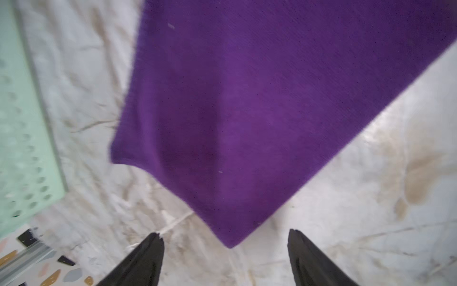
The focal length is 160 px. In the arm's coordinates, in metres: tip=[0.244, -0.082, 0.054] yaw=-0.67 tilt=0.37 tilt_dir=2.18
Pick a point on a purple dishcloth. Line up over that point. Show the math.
Purple dishcloth: at (260, 80)
Where the gripper would land: (245, 192)
Offset right in the image ≈ 0.008 m
Offset up in the image ≈ 0.082 m
Image right, in the arm's axes = (cos(yaw), sin(yaw)) = (cos(-0.67), sin(-0.67)) = (0.784, -0.621)
Image up, in the arm's axes = (-sin(yaw), cos(yaw)) = (0.621, 0.784)
Move = offset right × image right + offset up × image up = 0.008 × (0.784, -0.621) + 0.082 × (0.621, 0.784) = (0.057, 0.059) m
New position = tip + move = (0.244, -0.082) + (0.057, 0.059) = (0.301, -0.023) m
Length of the move = √(0.057² + 0.059²) = 0.082 m
Already lined up (within 0.02 m)? 0.082 ≥ 0.02, so no
